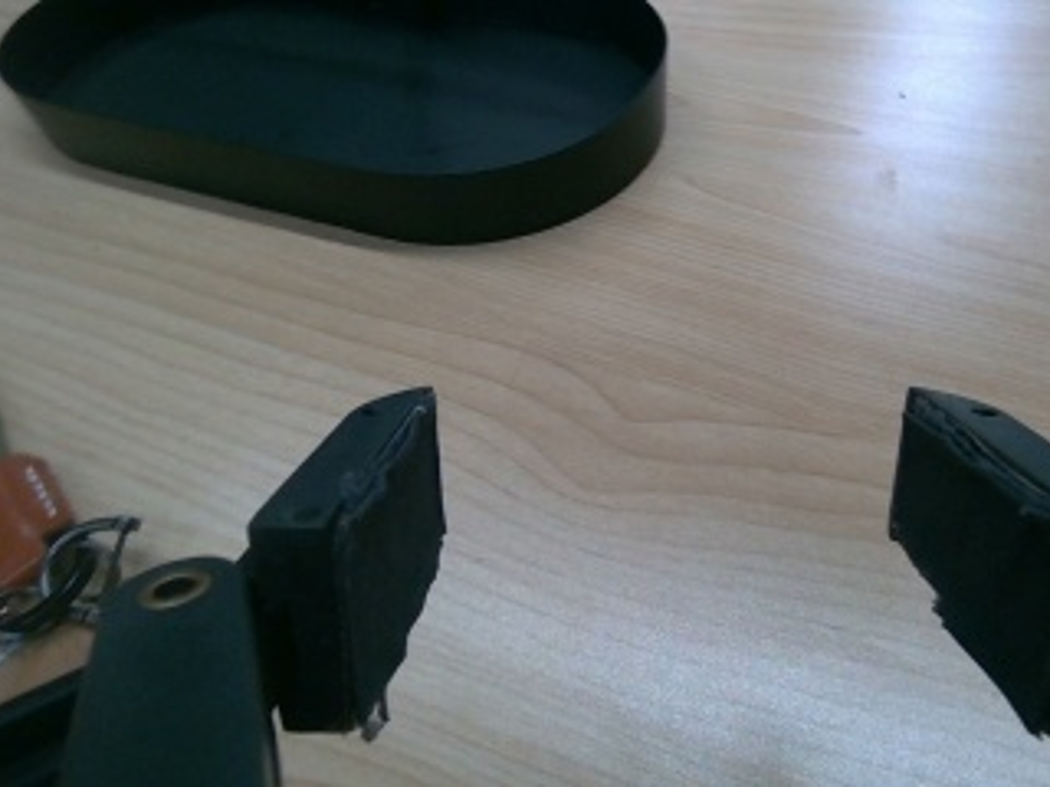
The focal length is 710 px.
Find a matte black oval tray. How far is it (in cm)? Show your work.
Location: (434, 122)
Edges: (37, 121), (661, 121)
Size in the image = 661 - 37 = 624 px
Actual size: about 24.9 cm
Distance from the camera = focal length * actual size / size in the image = 710 * 24.9 / 624 = 28.3 cm
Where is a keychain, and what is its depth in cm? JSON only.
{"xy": [31, 555], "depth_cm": 17.4}
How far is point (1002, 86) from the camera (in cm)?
29.4
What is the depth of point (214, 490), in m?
0.195
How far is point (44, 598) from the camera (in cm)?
16.9
